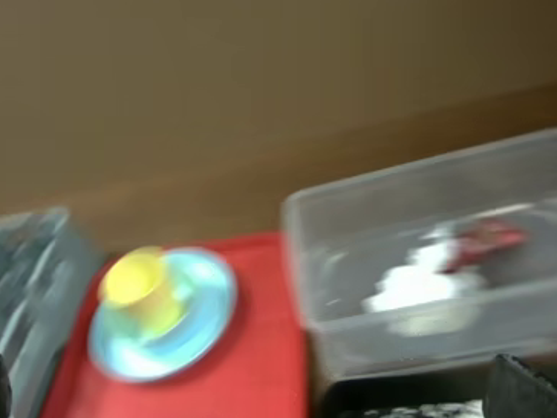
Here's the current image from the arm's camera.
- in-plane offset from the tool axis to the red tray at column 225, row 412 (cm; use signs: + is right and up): (-2.3, -33.8)
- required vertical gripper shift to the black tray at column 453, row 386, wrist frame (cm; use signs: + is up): -26.5
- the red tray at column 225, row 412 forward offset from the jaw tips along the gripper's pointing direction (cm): 29.2
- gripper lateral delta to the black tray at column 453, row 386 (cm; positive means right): +18.1
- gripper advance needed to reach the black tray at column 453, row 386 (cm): 25.6
